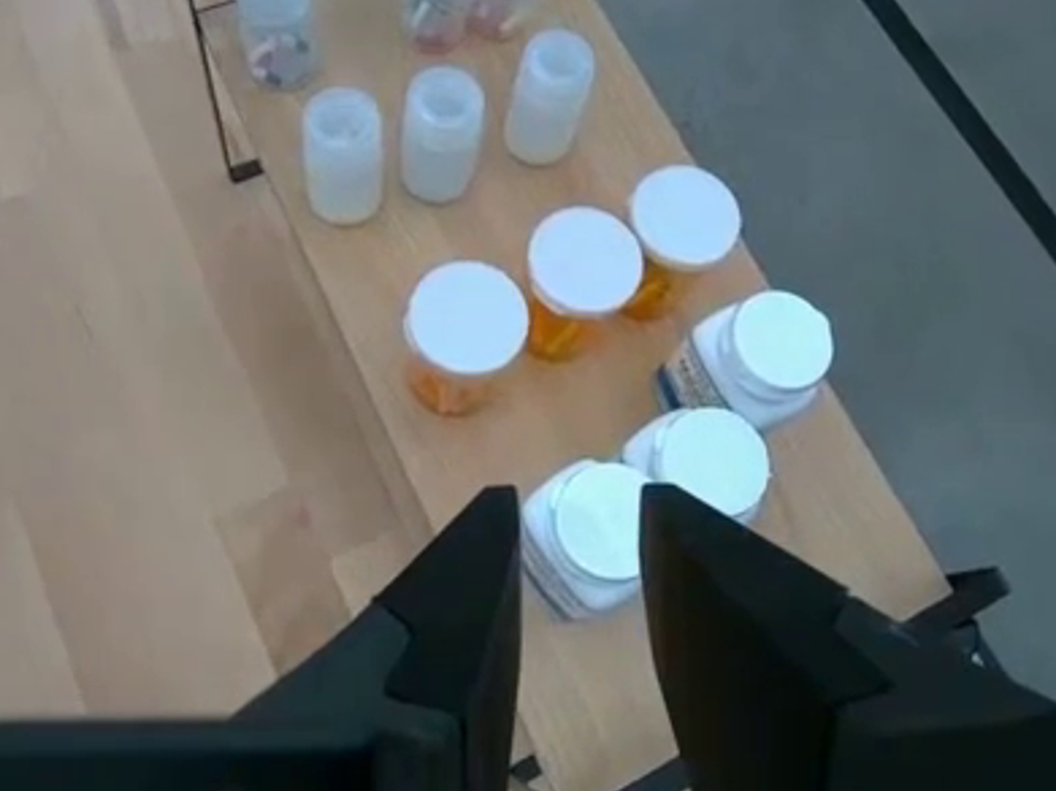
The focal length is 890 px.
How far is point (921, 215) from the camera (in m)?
1.599
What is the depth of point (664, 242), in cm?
34.9
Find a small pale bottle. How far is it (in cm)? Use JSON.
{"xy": [556, 66], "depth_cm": 38.5}
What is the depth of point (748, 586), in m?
0.077
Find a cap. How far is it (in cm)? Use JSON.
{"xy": [467, 321], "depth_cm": 32.6}
